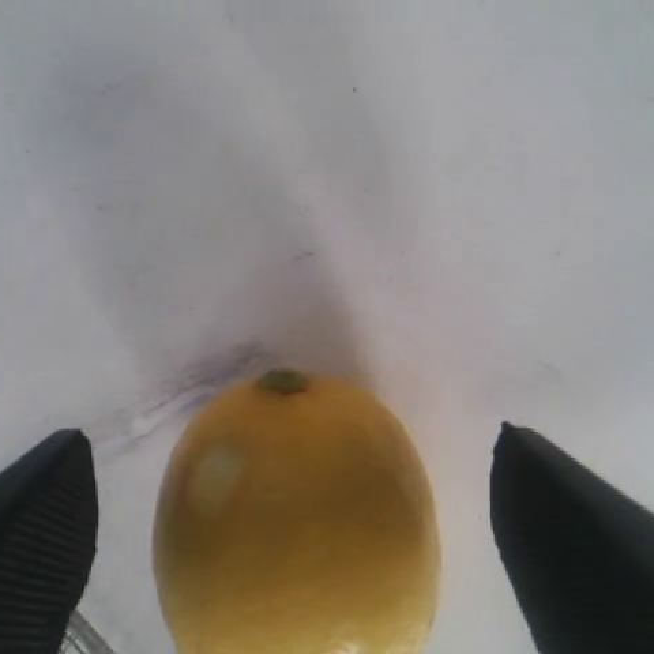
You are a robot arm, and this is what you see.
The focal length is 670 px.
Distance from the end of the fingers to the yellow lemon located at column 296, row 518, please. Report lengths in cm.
The gap is 1.3 centimetres.
